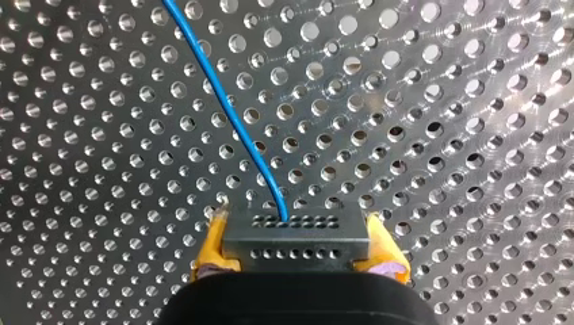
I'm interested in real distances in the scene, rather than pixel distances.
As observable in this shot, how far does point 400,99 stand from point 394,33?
3.4 centimetres

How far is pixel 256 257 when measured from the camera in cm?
12.4

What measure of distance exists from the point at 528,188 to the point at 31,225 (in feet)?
1.08

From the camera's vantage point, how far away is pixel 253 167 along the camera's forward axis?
0.25 meters

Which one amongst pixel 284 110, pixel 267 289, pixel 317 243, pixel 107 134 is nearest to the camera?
pixel 267 289

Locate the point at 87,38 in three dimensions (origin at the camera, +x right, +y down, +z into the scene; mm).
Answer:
(-115, -77, 234)

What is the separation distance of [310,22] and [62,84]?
0.507 feet

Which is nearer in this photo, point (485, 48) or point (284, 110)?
point (485, 48)

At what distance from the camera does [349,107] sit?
0.23 meters

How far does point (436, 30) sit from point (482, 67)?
0.099 ft

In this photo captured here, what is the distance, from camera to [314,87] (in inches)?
8.83

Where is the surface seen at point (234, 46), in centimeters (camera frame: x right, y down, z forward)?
(-2.9, -6.9, 22.3)

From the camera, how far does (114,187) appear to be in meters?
0.27

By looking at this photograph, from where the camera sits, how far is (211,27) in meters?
0.22

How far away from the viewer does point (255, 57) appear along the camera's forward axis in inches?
8.79

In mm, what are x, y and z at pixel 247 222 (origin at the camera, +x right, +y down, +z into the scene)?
(-13, 16, 130)

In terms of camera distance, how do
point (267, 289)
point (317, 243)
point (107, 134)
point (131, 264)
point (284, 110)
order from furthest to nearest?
point (131, 264) > point (107, 134) > point (284, 110) > point (317, 243) > point (267, 289)

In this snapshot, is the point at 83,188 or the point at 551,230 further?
the point at 83,188

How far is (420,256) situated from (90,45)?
234mm

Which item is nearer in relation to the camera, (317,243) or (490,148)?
(317,243)

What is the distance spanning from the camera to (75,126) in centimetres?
25.8

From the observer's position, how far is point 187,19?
0.22 metres

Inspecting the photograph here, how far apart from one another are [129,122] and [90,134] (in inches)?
1.16
